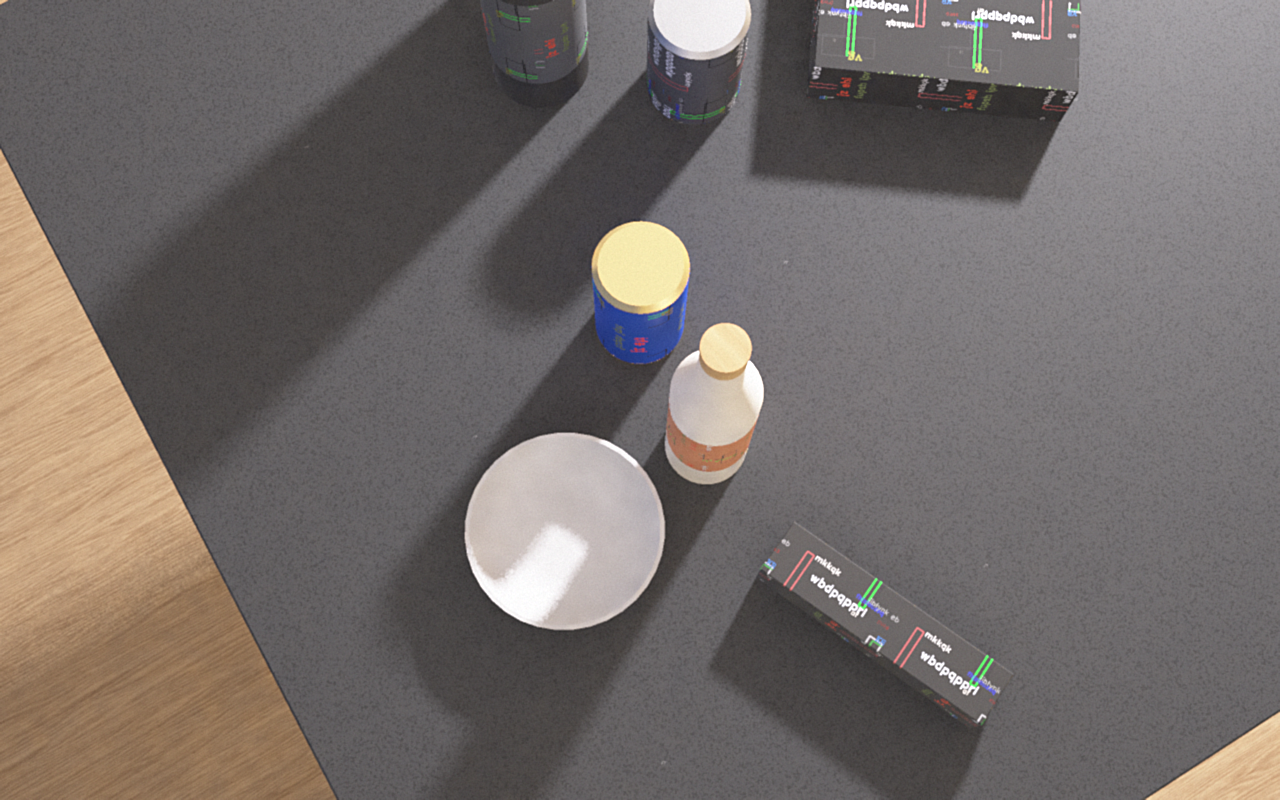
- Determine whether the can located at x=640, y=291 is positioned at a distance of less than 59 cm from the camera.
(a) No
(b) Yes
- (a) No
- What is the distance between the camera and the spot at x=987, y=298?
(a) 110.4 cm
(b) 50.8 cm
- (a) 110.4 cm
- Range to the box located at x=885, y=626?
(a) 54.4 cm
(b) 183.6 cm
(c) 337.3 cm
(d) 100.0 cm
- (d) 100.0 cm
